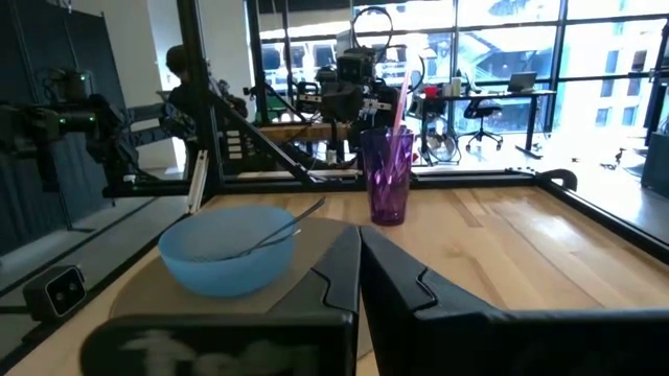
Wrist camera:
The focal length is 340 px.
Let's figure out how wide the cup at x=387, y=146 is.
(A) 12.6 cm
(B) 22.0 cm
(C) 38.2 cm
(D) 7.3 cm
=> D
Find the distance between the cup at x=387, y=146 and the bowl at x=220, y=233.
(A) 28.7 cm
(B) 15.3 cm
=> A
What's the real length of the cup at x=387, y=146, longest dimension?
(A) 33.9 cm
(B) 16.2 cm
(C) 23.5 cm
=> B
